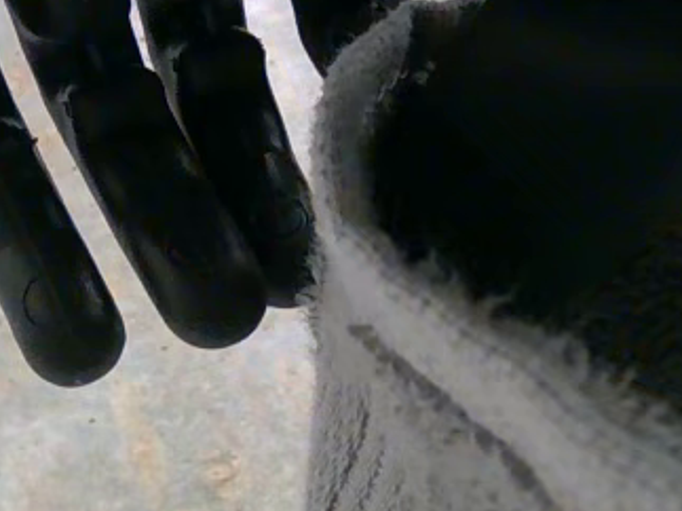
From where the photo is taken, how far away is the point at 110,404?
0.663 meters

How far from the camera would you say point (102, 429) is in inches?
25.88

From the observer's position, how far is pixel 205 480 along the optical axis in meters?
0.651

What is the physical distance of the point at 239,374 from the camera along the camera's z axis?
0.677 metres

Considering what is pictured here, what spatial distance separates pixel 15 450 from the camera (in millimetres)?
648

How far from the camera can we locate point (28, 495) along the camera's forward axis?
0.639m

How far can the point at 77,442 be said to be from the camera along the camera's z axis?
653 millimetres

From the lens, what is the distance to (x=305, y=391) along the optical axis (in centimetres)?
67.6
